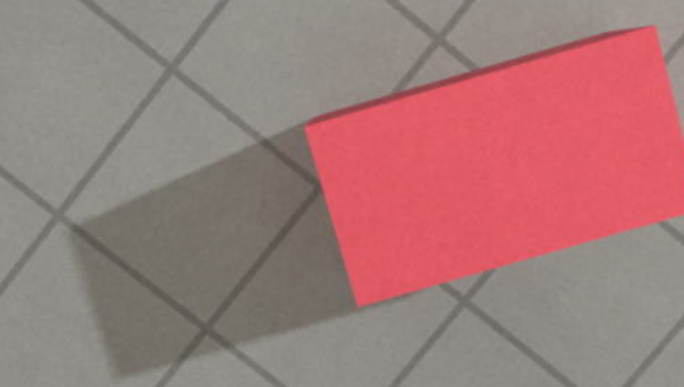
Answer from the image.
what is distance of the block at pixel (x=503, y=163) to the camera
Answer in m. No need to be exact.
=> 0.12
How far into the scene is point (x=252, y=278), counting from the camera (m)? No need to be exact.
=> 0.15
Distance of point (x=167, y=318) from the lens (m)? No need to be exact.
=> 0.15
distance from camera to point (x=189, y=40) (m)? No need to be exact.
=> 0.14
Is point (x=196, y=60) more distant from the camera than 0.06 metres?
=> yes
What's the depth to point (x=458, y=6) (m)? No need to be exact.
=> 0.14
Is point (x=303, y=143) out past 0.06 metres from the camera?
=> yes
